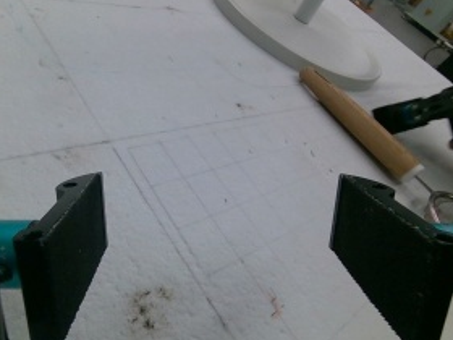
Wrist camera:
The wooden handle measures 1.9 cm across.
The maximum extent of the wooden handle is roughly 12.2 cm.
